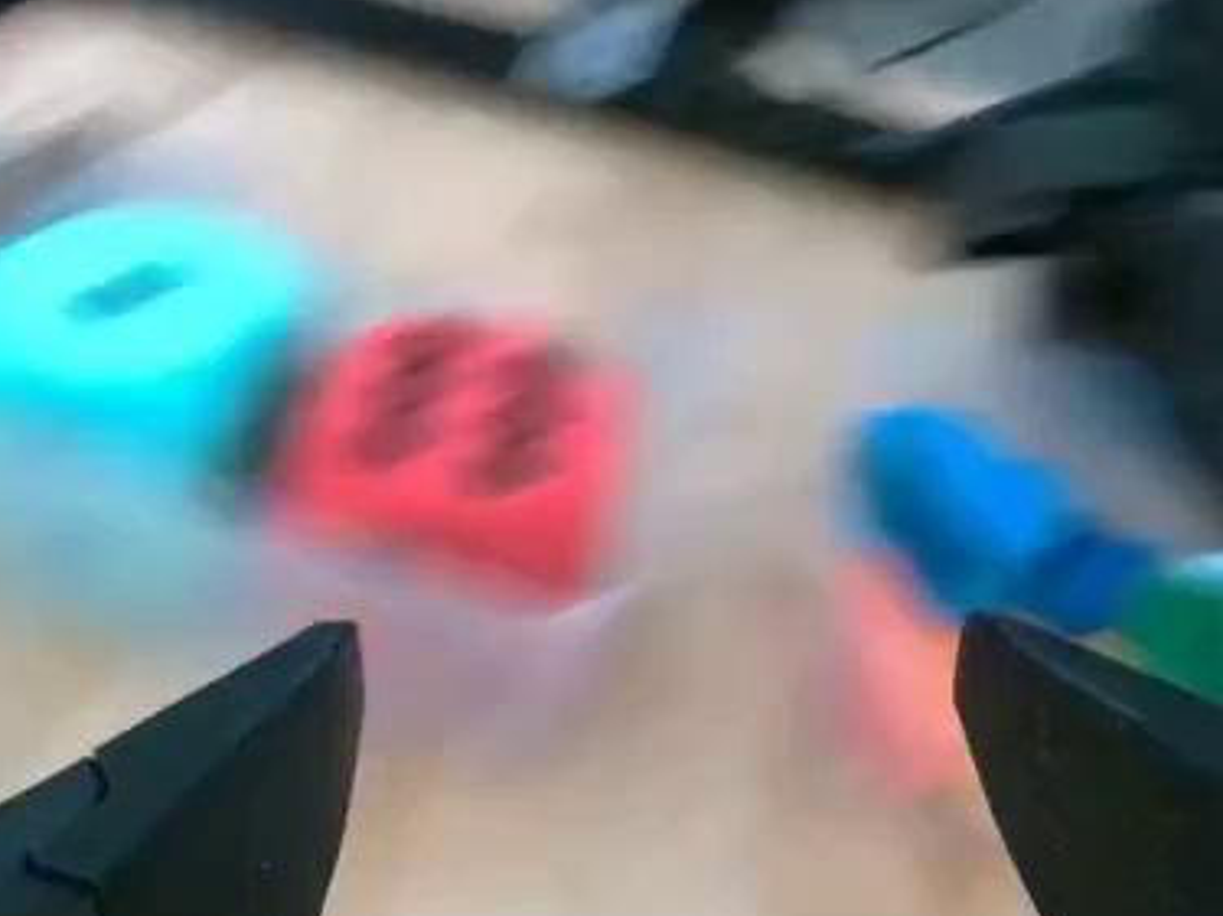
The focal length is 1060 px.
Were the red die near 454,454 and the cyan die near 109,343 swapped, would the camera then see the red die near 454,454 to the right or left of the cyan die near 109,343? left
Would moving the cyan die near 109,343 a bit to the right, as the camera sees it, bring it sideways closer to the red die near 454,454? yes
